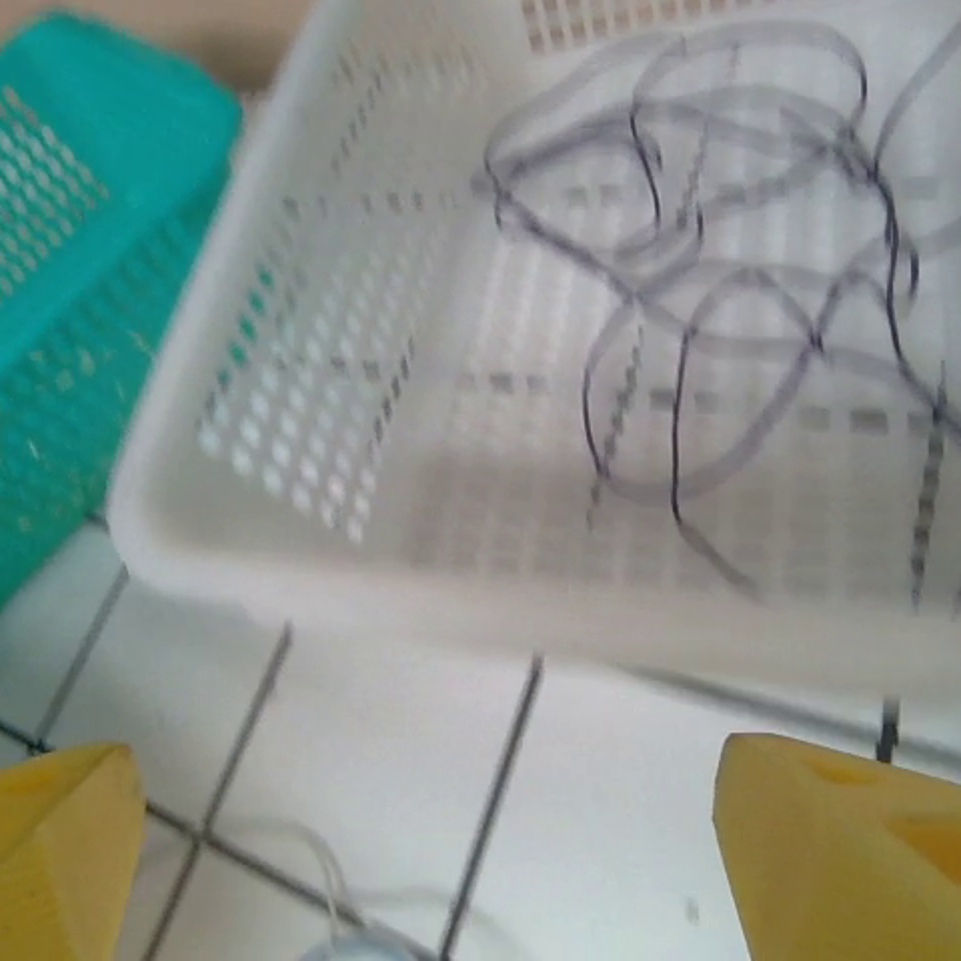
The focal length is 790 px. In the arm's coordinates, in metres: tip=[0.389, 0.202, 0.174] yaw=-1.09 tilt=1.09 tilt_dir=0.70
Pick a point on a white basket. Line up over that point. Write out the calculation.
White basket: pixel (371, 583)
Where the gripper would land: (653, 907)
Offset right in the picture ≈ -0.033 m
Offset up in the picture ≈ 0.057 m
Picture right, in the arm's axes = (cos(yaw), sin(yaw)) = (cos(-1.09), sin(-1.09)) = (0.462, -0.887)
Picture up, in the arm's axes = (-sin(yaw), cos(yaw)) = (0.887, 0.462)
Move = offset right × picture right + offset up × picture up = -0.033 × (0.462, -0.887) + 0.057 × (0.887, 0.462) = (0.035, 0.056) m
Target = tip + move = (0.389, 0.202) + (0.035, 0.056) = (0.424, 0.258) m
Distance to move = √(0.035² + 0.056²) = 0.066 m
Already lined up (within 0.02 m)? 0.066 ≥ 0.02, so no
